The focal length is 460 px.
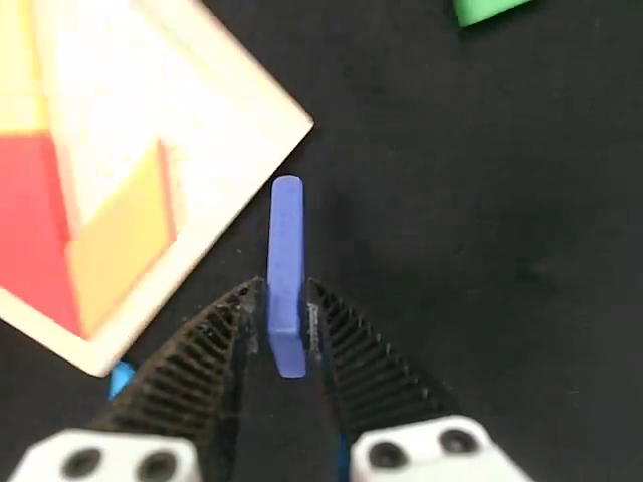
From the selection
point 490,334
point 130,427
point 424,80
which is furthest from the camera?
point 490,334

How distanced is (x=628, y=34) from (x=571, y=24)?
0.027 meters

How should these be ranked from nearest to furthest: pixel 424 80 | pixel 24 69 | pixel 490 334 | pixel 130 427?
pixel 130 427
pixel 24 69
pixel 424 80
pixel 490 334

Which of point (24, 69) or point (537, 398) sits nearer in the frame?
point (24, 69)

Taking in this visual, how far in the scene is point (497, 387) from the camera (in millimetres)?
214

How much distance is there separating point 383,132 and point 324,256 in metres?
0.054

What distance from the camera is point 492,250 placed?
19.6 cm

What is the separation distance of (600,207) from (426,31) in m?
0.109

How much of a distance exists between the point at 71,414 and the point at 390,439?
0.155 metres

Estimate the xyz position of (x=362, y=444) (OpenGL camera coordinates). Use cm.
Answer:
(0.8, -3.5, -7.6)

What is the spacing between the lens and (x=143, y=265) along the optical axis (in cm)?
17.0

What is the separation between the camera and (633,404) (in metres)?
0.232

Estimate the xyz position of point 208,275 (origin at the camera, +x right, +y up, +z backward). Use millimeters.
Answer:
(-42, -16, -177)

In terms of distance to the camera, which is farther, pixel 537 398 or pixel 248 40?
pixel 537 398

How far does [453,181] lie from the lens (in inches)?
7.28

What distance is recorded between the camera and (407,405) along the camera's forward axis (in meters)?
0.087

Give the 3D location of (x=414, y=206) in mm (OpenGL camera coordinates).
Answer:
(40, 11, -184)

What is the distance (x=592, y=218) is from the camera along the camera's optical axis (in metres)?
0.200

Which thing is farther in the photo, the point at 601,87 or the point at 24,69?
the point at 601,87

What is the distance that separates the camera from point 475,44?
0.568 ft

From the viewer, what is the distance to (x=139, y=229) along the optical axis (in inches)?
6.57

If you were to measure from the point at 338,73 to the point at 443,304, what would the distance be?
0.106 meters

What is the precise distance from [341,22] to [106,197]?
4.08 inches
